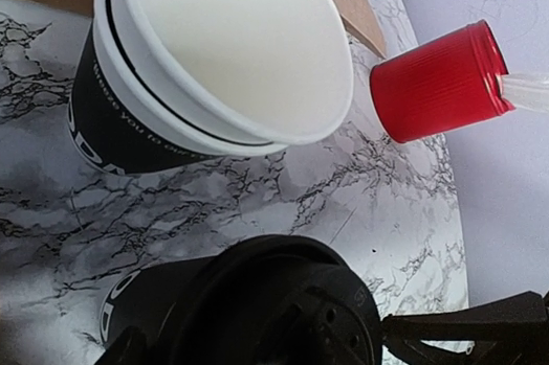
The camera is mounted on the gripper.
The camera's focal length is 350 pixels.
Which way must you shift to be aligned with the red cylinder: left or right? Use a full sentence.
To center on the red cylinder, the arm must translate right.
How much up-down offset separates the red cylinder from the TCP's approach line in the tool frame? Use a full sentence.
In the wrist view, the vertical jog that puts the tool tip in line with the red cylinder is 0.9 in up.
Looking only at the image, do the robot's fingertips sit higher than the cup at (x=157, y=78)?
No.
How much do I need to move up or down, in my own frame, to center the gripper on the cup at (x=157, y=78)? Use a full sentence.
In the tool frame, the up-or-down offset from the tool line to the cup at (x=157, y=78) is 2.7 in up.
